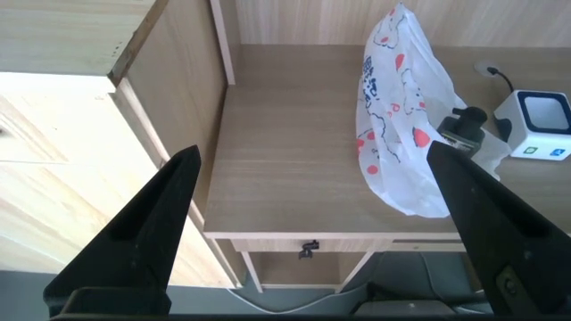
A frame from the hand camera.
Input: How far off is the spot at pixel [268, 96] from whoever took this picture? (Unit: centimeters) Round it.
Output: 63 cm.
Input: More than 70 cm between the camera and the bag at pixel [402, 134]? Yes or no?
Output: No.
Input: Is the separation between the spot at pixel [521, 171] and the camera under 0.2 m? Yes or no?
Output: No.
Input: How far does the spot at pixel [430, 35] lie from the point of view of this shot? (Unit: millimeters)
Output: 702 mm.
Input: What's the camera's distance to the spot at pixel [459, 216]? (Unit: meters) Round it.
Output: 0.11 m.
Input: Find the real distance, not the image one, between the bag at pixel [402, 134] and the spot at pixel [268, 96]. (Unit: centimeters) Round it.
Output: 30 cm.
